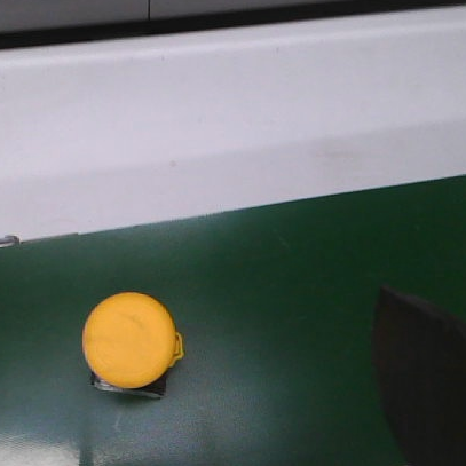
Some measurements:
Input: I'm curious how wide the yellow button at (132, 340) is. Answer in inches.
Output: 1.6 inches
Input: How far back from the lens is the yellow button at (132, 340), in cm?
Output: 23.5 centimetres
